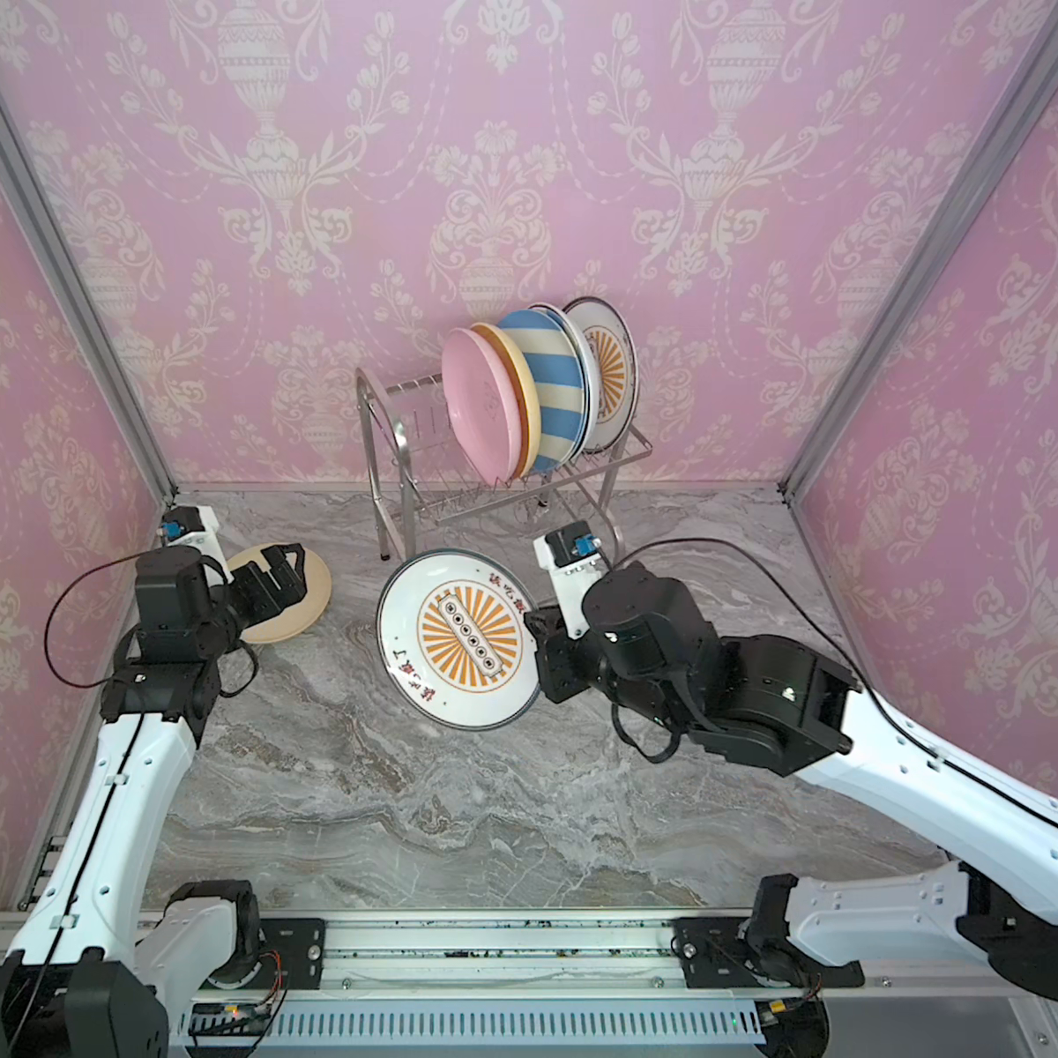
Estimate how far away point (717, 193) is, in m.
0.858
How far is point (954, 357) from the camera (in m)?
0.890
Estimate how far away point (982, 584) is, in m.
0.839
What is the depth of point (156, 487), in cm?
124.4
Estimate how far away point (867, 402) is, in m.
1.073
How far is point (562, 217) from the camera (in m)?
0.884
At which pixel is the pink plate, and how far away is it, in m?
(473, 394), 0.875 m
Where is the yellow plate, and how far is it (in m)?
(529, 398), 0.733 m
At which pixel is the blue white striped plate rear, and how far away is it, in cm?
(555, 367), 79.3 cm
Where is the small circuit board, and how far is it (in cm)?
(225, 1019), 74.7 cm
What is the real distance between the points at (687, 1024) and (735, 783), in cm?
29.2
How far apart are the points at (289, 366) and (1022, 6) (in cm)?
99.4
